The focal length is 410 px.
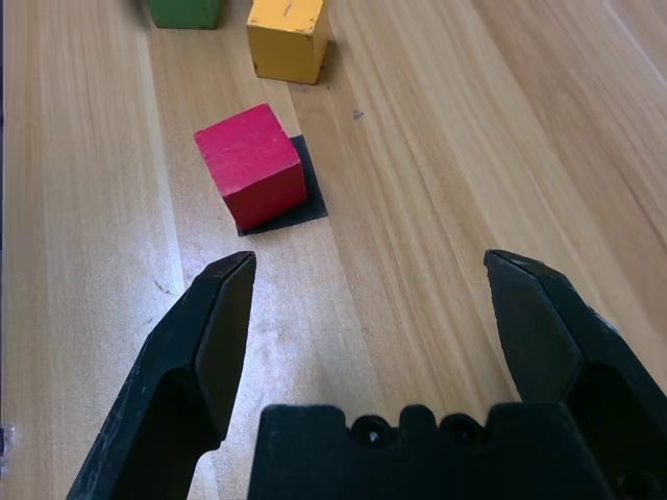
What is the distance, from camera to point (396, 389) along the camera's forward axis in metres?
0.187

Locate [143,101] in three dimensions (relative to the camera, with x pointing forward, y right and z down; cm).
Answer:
(24.6, -11.1, -8.9)

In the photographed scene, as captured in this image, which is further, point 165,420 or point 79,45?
point 79,45

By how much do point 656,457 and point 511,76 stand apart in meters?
0.242

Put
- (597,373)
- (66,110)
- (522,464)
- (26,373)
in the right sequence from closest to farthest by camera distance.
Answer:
(522,464) < (597,373) < (26,373) < (66,110)

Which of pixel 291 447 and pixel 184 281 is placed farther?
pixel 184 281

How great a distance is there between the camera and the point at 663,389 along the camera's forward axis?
184 mm

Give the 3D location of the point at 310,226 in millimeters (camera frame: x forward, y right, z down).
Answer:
(217, -9, -12)

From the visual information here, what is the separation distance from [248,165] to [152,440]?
135 mm

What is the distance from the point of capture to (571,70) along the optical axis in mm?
254

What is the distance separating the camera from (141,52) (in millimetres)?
260

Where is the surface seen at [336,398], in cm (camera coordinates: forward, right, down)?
(18.5, 0.4, 6.8)

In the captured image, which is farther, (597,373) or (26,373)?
(26,373)

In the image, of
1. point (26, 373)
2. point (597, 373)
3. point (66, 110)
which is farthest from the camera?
point (66, 110)

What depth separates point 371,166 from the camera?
23.0cm

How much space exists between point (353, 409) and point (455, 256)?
9.1 cm

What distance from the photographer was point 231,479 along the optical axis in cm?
17.4

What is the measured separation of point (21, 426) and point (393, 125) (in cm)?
23.9

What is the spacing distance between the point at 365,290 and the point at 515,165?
0.371 feet

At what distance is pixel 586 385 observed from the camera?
79 millimetres

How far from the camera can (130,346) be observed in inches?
7.64

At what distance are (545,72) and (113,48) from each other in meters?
0.274

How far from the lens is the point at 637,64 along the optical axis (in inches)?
10.04
